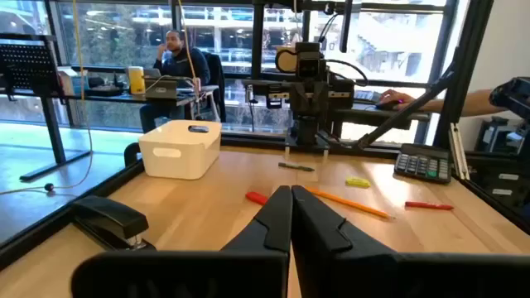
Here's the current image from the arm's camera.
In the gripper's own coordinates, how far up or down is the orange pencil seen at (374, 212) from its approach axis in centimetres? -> 20.1 down
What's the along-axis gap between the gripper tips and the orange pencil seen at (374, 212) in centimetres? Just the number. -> 30.4
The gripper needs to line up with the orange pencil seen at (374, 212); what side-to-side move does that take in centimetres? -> 17.5 to the right
